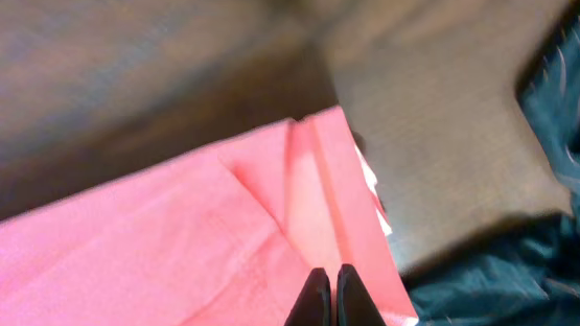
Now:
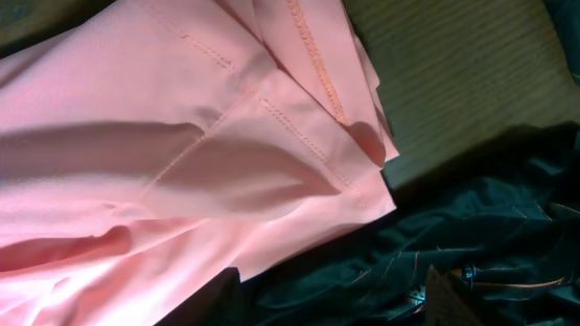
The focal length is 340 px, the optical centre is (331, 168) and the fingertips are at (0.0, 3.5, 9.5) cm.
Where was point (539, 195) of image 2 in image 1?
[535, 273]
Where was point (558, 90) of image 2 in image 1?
[544, 184]
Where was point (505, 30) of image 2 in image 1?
[498, 139]
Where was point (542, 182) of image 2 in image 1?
[537, 261]
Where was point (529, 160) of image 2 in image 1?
[524, 241]
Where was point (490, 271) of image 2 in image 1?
out of view
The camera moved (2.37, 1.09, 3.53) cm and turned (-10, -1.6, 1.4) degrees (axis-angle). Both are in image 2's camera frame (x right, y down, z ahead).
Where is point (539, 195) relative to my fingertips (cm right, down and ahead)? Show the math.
Match in image 1: (535, 273)
Lens distortion: small, but the shift is too small to rely on once the turn is undone
Depth by eye: about 19.5 cm
Right of the camera: about 12.1 cm
Down from the camera: about 1.6 cm
Offset = (right, down, depth) - fingertips = (12.1, 1.6, 19.5) - (0.0, 3.5, 9.5) = (12.1, -1.9, 10.0) cm
Would closing now pinch that exact spot? no
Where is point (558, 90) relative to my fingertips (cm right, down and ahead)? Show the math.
Match in image 1: (544, 184)
Lens distortion: small
Corrected for the turn = (544, 184) rotated by (10, 1.6, -1.4) degrees = (559, 119)
Disparity in y = 119 - 90 = 29 px
Pixels from centre = 119 - 168 = -49 px
Depth = (focal length * move down - pixels from centre * move ahead) / disparity = (340 * 1.09 - (-49) * 3.53) / 29 = (370.6 - (-172.97)) / 29 = 543.57 / 29 = 18.7 cm
Right of the camera: about 12.6 cm
Down from the camera: about -4.4 cm
Offset = (right, down, depth) - fingertips = (12.6, -4.4, 18.7) - (0.0, 3.5, 9.5) = (12.6, -7.9, 9.2) cm
Would closing now pinch that exact spot? no
